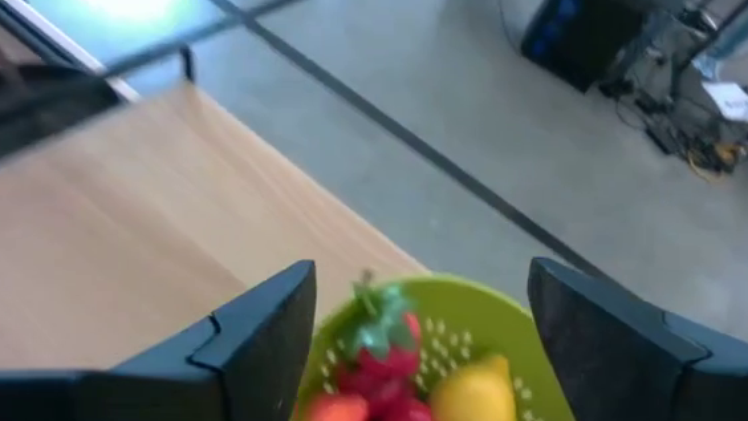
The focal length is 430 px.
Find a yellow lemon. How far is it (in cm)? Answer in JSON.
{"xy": [474, 404], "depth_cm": 20.1}
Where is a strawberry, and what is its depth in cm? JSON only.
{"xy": [381, 344], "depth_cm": 17.7}
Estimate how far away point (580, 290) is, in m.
0.084
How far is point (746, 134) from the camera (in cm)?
256.9
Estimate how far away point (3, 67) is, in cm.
34.8
